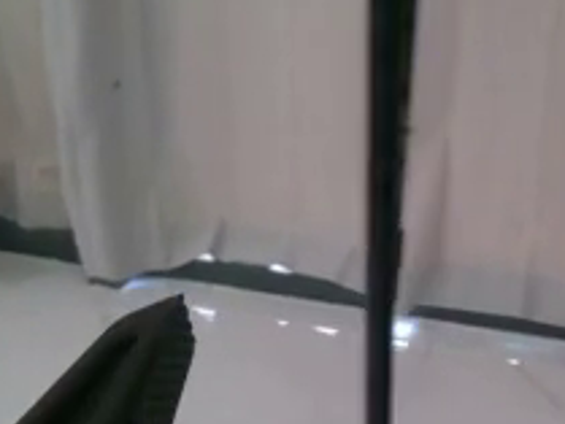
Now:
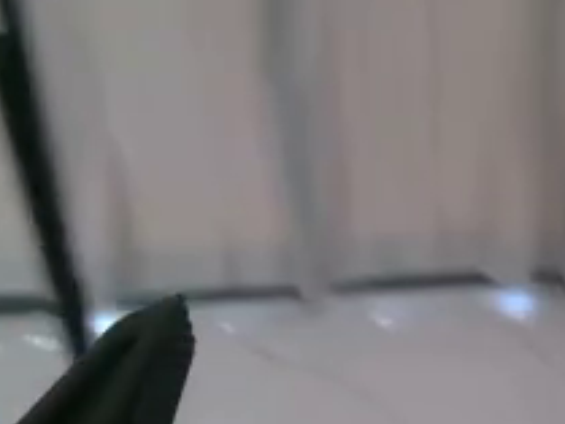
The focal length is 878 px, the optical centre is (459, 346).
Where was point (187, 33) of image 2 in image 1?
[549, 46]
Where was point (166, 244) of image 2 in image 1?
[473, 261]
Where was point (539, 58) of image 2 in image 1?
out of view
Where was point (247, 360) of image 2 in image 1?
[526, 397]
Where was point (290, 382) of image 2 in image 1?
out of view
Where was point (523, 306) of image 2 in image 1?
out of view
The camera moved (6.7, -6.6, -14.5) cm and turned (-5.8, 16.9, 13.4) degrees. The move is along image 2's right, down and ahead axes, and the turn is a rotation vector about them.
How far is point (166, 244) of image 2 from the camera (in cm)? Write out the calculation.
Match in image 1: (473, 261)
Lens distortion: small
Without the rotation = (473, 261) rotated by (5.8, -16.9, -13.4) degrees = (175, 195)
Parallax in y = 195 - 244 = -49 px
Pixels from centre = 195 - 346 = -151 px
Depth = (focal length * move down - pixels from centre * move ahead) / parallax = (878 * (-6.6) - (-151) * (-14.5)) / (-49) = (-5794.8 - 2189.5) / (-49) = -7984.3 / (-49) = 162.9 cm
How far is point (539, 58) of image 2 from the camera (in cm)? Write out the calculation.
Match in image 1: out of view, so can't triangulate
Estimated depth: about 153.9 cm
